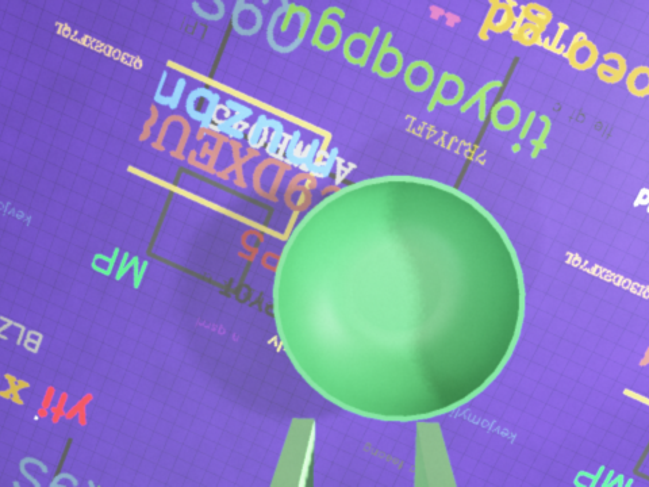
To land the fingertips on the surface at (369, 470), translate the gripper 0.00 meters to the right, 0.13 meters down and 0.23 meters forward.
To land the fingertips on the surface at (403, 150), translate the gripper 0.02 meters to the right, 0.08 meters up and 0.22 meters forward.
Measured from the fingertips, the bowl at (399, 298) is 0.22 meters away.
